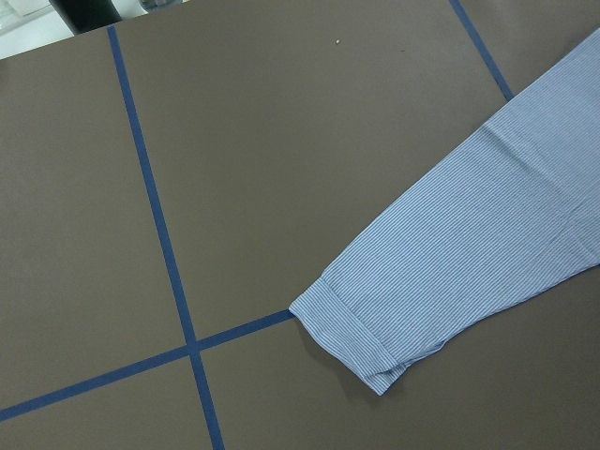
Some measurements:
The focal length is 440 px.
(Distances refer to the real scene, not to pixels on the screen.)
### Estimate the distance that separates point 26,349 and point 425,348.
378 millimetres

### Find the distance between point 538,50 and the camera.
497 millimetres

### What is the distance between the camera and point 353,159?
464 millimetres

### Checking: how far is point 122,328 from my camera right now?
421 millimetres

### Judging by depth only, is point 413,336 nearer to the viewer than point 173,35? Return a boolean.
true

### Report the point-to-point distance between point 173,35 and point 353,159.
266 millimetres

### Give an estimate of the distance between point 413,336 and point 122,328.
278 millimetres

